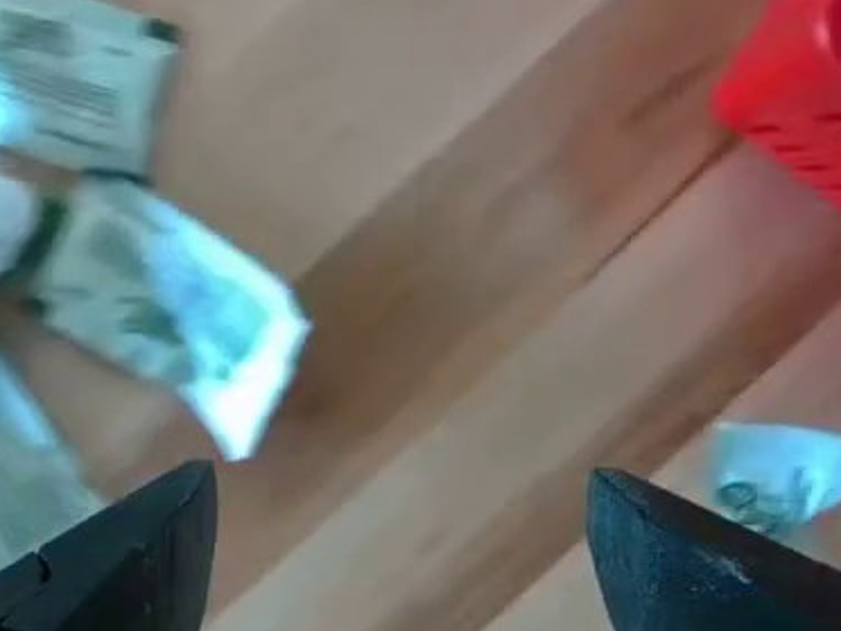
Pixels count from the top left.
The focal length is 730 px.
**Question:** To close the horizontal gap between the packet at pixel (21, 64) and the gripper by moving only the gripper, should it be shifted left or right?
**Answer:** Left.

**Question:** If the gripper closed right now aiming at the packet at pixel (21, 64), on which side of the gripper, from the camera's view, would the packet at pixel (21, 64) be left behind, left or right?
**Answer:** Left.

